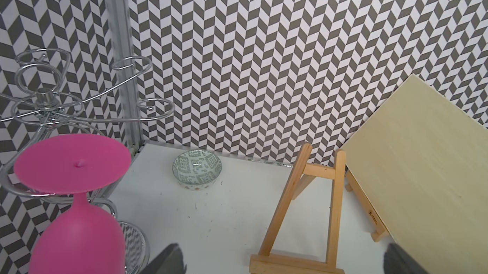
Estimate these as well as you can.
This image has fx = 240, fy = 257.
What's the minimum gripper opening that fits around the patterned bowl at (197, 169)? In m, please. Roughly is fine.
0.12 metres wide.
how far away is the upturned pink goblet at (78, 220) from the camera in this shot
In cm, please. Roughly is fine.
The camera is 24 centimetres from the upturned pink goblet at (78, 220).
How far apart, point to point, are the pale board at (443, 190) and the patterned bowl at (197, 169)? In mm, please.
That's roughly 570 millimetres.
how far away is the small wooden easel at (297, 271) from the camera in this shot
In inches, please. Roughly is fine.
Estimated at 18 inches.
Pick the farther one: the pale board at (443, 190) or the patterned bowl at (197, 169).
I think the patterned bowl.
